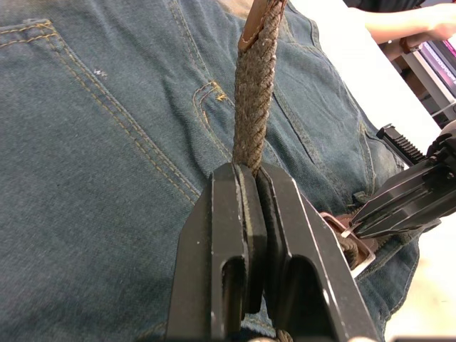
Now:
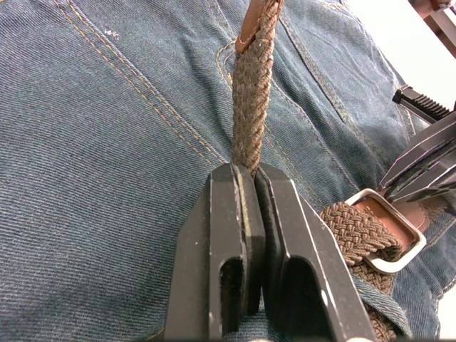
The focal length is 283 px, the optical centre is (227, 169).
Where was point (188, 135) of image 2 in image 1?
[165, 166]
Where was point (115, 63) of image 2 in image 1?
[102, 100]
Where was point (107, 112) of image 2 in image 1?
[92, 145]
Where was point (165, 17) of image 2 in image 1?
[149, 59]
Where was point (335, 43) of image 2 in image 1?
[306, 82]
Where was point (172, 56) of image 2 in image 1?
[153, 96]
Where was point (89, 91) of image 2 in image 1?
[77, 126]
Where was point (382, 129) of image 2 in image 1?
[343, 162]
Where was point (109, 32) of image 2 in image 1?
[98, 72]
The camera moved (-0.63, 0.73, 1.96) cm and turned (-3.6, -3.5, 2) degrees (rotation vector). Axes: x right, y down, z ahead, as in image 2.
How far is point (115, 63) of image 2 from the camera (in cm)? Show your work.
Same point in image 1: (102, 100)
Lens distortion: small
With the camera's turn undone = (102, 100) rotated by (3.6, 3.5, -2) degrees = (118, 87)
Shift in y = 87 − 63 = 24 px
Pixels from centre = 87 − 169 = -82 px
Depth = (focal length × move down − pixels from centre × move ahead) ÷ shift = (283 × 0.73 − (-82) × 1.96) ÷ 24 = (206.59 − (-160.72)) ÷ 24 = 367.31 ÷ 24 = 15.3 cm
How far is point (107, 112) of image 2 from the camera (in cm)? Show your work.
Same point in image 1: (92, 145)
Lens distortion: small
With the camera's turn undone = (92, 145) rotated by (3.6, 3.5, -2) degrees = (111, 132)
Shift in y = 132 − 112 = 20 px
Pixels from centre = 132 − 169 = -37 px
Depth = (focal length × move down − pixels from centre × move ahead) ÷ shift = (283 × 0.73 − (-37) × 1.96) ÷ 20 = (206.59 − (-72.52)) ÷ 20 = 279.11 ÷ 20 = 14.0 cm
